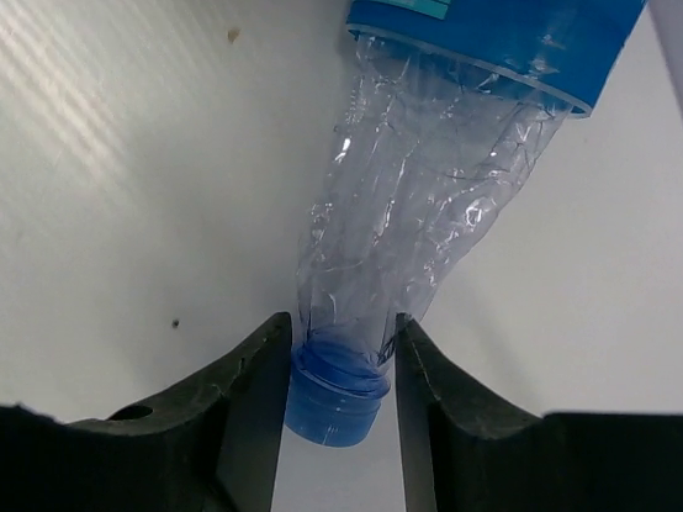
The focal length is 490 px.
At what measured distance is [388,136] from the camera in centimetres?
14.6

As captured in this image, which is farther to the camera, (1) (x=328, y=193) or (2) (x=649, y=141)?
(2) (x=649, y=141)

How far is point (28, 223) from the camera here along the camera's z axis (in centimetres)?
13.0

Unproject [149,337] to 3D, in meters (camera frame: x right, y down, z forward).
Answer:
(-0.057, 0.024, 0.146)

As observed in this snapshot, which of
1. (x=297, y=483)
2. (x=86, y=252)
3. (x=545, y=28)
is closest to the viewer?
(x=545, y=28)

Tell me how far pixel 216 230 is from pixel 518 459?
12.2 cm

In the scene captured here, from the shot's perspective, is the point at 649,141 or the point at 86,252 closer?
the point at 86,252

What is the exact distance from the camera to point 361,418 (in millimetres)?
140

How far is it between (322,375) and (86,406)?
0.07 metres

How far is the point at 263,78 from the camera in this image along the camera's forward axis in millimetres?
141

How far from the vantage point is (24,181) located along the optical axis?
5.05 inches

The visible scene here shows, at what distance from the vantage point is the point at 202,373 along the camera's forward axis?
0.10 m

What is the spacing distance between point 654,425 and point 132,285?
0.14 metres

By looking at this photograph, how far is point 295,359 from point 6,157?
9.2cm

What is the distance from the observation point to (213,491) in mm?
73

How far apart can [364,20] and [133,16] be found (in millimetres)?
60

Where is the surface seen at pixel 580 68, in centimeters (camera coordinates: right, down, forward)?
(5.8, -4.6, 11.5)

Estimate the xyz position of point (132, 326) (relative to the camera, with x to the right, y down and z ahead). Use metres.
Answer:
(-0.061, 0.021, 0.144)

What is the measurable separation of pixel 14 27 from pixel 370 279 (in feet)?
0.37

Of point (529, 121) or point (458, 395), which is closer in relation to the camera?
point (458, 395)

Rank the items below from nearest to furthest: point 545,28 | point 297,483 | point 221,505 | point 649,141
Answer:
point 221,505
point 545,28
point 297,483
point 649,141

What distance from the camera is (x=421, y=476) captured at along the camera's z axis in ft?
0.25

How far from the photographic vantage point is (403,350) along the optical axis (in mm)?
113
